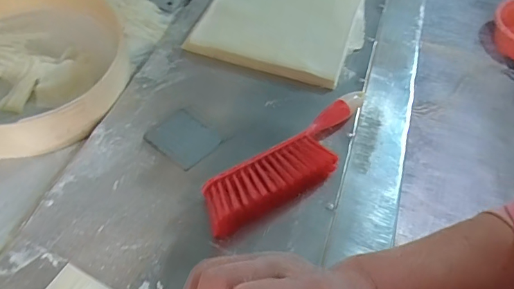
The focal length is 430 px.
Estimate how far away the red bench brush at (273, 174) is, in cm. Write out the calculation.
Edges: (205, 201), (363, 101)
Real span parallel to the image plane ~ 25.4 cm
Span in the image = sqrt((363 - 205)**2 + (201 - 101)**2) = 187 px
Depth = focal length * real span / span in the image = 430 * 25.4 / 187 = 58.4 cm
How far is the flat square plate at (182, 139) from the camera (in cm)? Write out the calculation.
Edges: (162, 121), (207, 155)
Real span parallel to the image plane ~ 8.0 cm
Span in the image = sqrt((207 - 162)**2 + (155 - 121)**2) = 56 px
Depth = focal length * real span / span in the image = 430 * 8.0 / 56 = 61.4 cm
